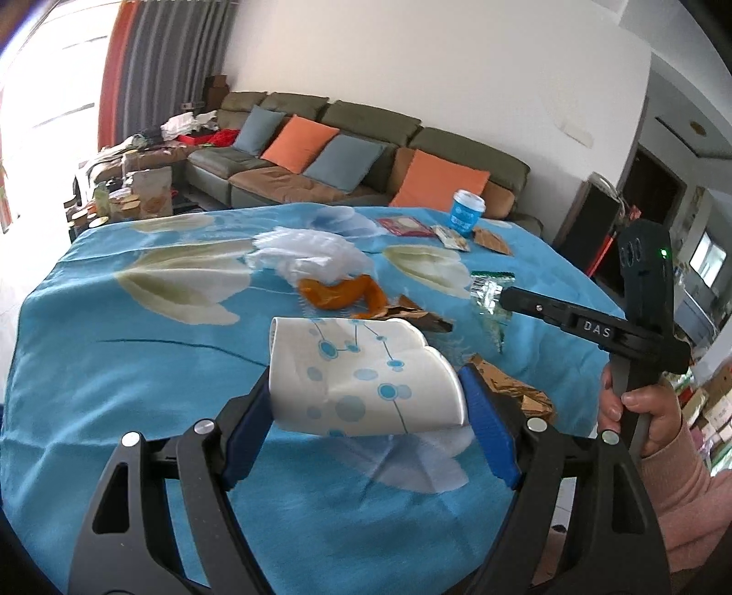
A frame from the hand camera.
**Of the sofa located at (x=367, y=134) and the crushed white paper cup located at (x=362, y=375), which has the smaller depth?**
crushed white paper cup

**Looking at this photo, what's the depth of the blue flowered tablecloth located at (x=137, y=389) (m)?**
0.124

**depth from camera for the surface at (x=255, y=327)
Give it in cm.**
20.3

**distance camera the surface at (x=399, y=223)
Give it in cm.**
44.1

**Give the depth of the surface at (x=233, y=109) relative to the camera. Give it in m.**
2.057

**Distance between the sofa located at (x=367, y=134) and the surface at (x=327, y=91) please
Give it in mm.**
695

